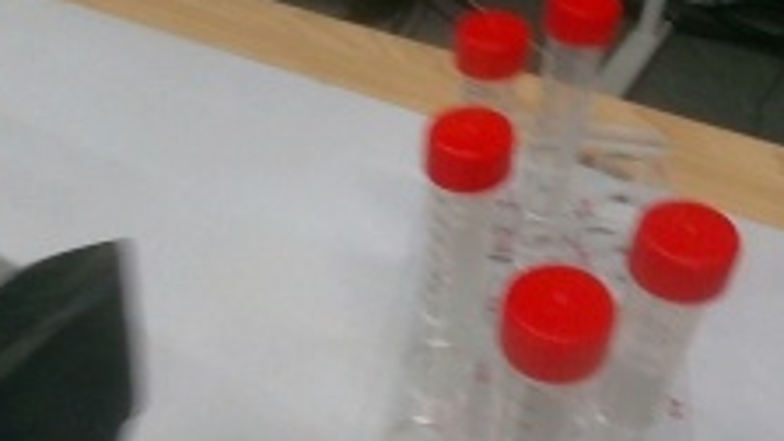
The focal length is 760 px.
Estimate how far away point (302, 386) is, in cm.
27.4
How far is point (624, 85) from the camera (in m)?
1.516
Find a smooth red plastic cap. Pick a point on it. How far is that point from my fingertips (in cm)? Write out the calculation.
Where the fingertips would meet: pixel (472, 274), depth ≈ 11.2 cm
Smooth red plastic cap: pixel (470, 134), depth ≈ 17.1 cm
Ahead = object depth - fingertip depth = 17.1 - 11.2 = 5.9 cm
Right of the fingertips ≈ 0.4 cm
Down from the fingertips ≈ -2.8 cm
Distance = √(ahead² + right² + down²) = √(5.9² + 0.4² + (-2.8)²) = 6.5 cm
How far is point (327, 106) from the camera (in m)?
0.402
